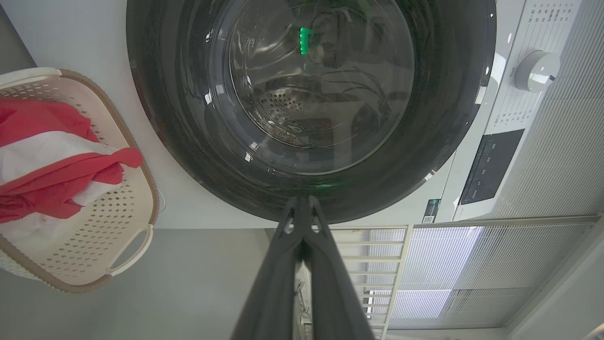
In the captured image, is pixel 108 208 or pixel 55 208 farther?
pixel 108 208

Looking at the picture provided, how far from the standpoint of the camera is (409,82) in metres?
0.345

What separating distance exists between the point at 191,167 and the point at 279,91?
20.8 cm

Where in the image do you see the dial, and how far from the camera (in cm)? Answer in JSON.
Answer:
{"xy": [535, 71], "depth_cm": 31.9}

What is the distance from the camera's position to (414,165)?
376 mm

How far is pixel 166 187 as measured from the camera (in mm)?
494

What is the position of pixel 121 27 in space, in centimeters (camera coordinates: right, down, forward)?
(-27.1, -20.6, 33.8)

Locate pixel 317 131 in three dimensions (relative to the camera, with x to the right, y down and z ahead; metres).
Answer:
(0.031, -0.056, 0.424)

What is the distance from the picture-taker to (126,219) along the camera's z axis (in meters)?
0.441

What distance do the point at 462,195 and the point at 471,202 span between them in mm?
34

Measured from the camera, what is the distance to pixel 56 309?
390 millimetres

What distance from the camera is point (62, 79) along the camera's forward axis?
320mm

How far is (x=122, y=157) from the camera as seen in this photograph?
0.329 m

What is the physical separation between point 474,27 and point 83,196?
1.831ft

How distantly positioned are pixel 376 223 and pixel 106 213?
544 millimetres

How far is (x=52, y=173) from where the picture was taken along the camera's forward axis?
0.896 feet

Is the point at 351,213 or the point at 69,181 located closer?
the point at 69,181
